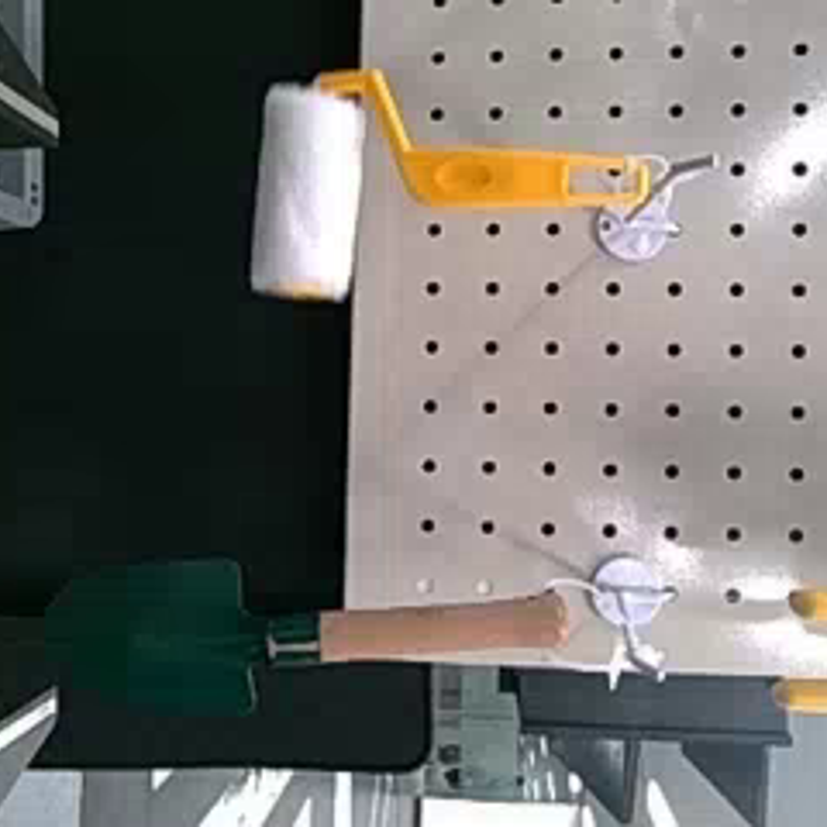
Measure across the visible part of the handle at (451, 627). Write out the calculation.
Actual size ~ 8.9 cm
Opposite edges: (320, 638), (567, 618)
Apparent size = sqrt((567 - 320)**2 + (638 - 618)**2) = 248 px
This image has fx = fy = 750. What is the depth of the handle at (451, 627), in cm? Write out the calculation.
Depth = focal length * actual size / apparent size = 750 * 8.9 / 248 = 26.9 cm
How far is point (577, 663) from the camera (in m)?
0.352
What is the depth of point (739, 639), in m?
0.346
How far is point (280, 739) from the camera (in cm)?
42.0
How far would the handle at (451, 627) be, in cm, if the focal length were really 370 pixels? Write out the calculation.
Depth = focal length * actual size / apparent size = 370 * 8.9 / 248 = 13.3 cm
